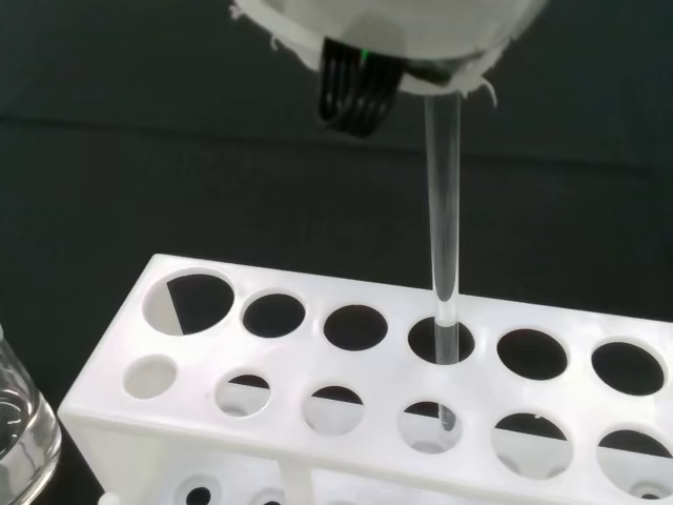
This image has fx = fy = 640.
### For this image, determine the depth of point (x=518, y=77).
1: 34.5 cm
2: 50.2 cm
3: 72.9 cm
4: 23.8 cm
2

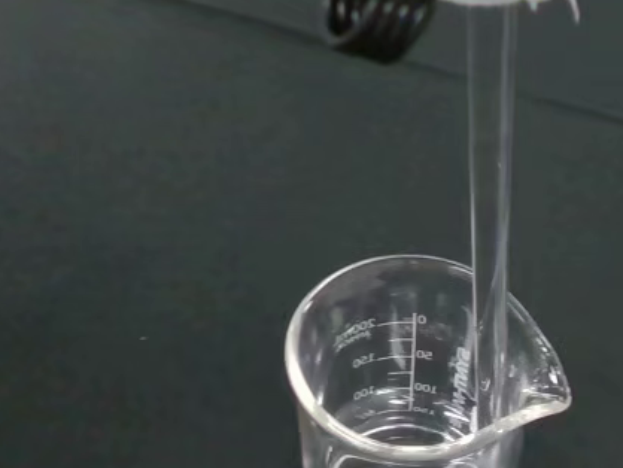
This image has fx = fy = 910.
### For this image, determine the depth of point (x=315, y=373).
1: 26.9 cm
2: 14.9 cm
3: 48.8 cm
1

